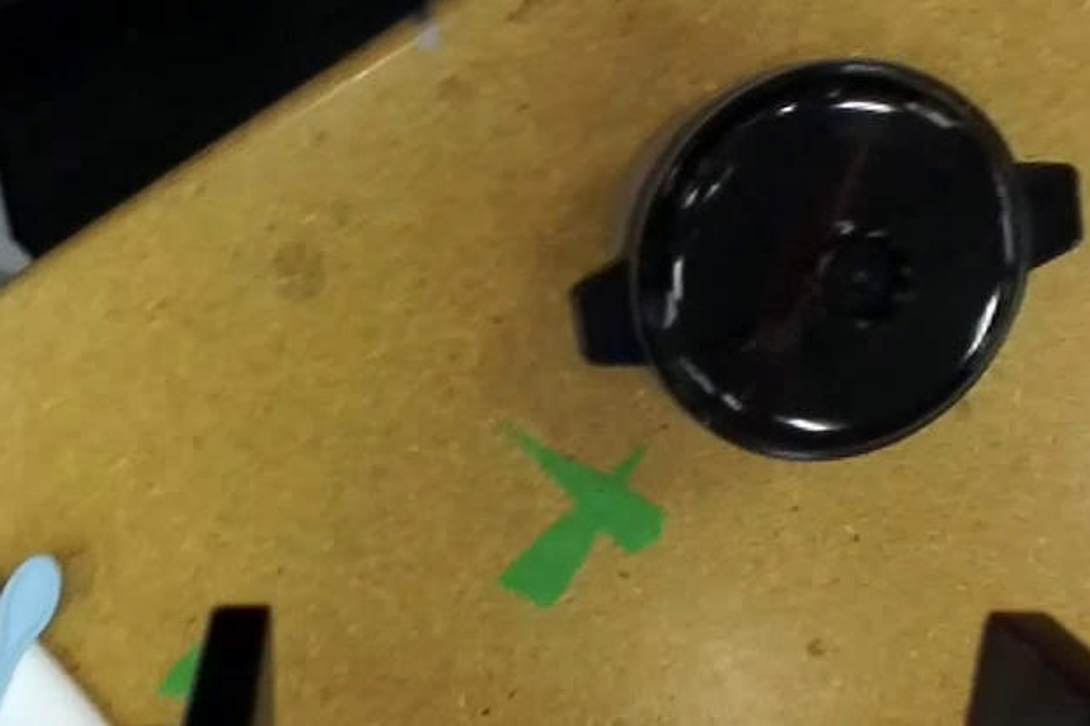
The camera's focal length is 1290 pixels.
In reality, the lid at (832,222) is 11.9 centimeters wide.
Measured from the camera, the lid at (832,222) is 39.1 centimeters away.
